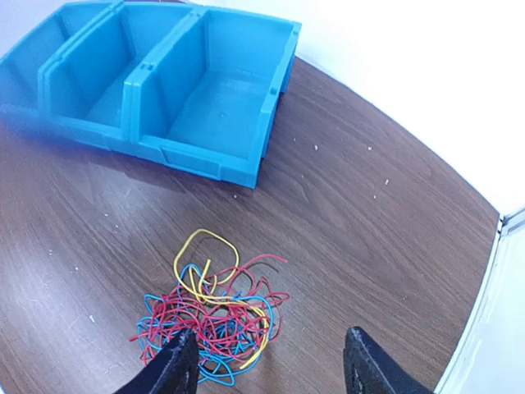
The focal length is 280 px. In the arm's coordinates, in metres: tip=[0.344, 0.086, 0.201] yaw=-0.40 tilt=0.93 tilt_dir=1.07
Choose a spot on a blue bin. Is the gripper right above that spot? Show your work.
Blue bin: at (174, 85)
Spot straight below the gripper: (245, 340)
Offset right in the image ≈ -0.106 m
Offset up in the image ≈ 0.292 m
Image right, in the arm's axes = (cos(yaw), sin(yaw)) = (cos(-0.40), sin(-0.40)) = (0.921, -0.389)
Image up, in the arm's axes = (-sin(yaw), cos(yaw)) = (0.389, 0.921)
Move = offset right × image right + offset up × image up = -0.106 × (0.921, -0.389) + 0.292 × (0.389, 0.921) = (0.016, 0.310) m
Goal = tip + move = (0.344, 0.086) + (0.016, 0.310) = (0.360, 0.396) m
Distance to move = √(0.016² + 0.310²) = 0.310 m
Lined up (within 0.02 m)? 0.310 ≥ 0.02, so no
